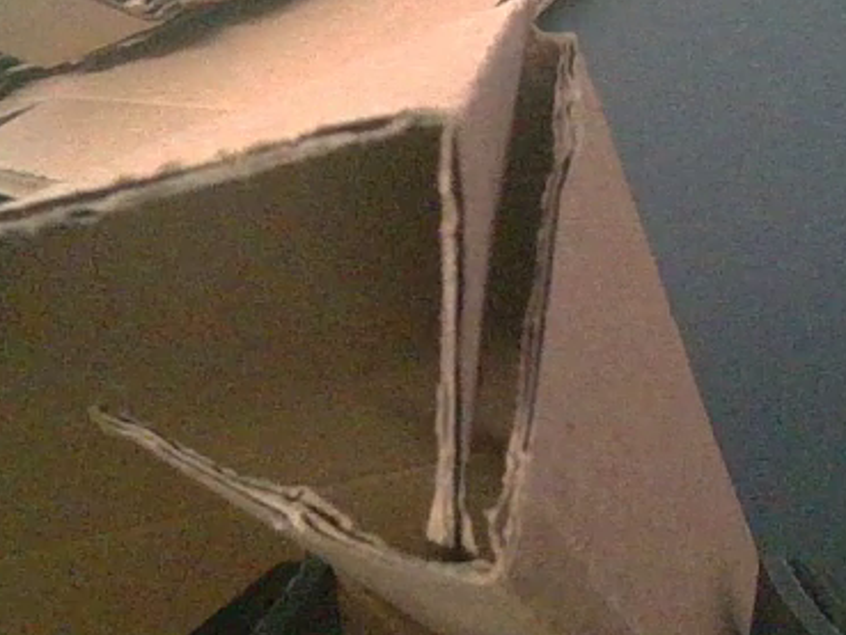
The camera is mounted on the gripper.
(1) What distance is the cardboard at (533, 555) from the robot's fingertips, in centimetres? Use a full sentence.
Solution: The gap from the gripper tips to the cardboard at (533, 555) is around 4.4 cm.
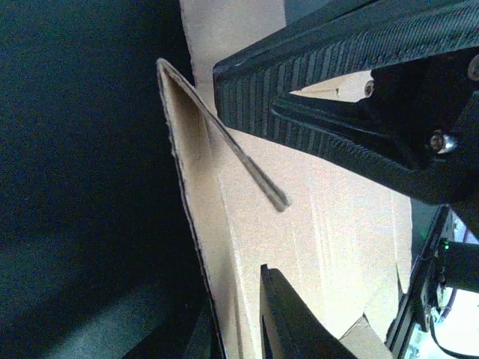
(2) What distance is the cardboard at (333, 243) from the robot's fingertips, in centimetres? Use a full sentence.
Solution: The gap from the gripper tips to the cardboard at (333, 243) is around 12.0 cm.
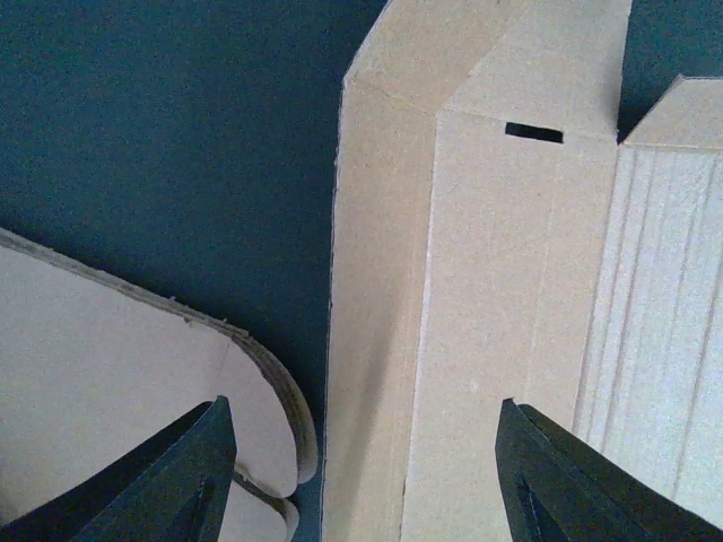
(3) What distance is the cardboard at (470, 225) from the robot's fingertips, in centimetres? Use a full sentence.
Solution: The gap from the gripper tips to the cardboard at (470, 225) is around 8.1 cm.
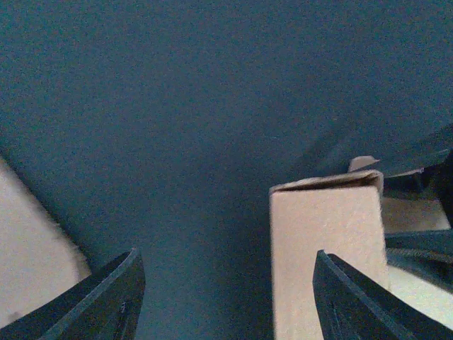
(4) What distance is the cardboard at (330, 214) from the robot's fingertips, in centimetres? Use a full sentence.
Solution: The gap from the gripper tips to the cardboard at (330, 214) is around 6.6 cm.
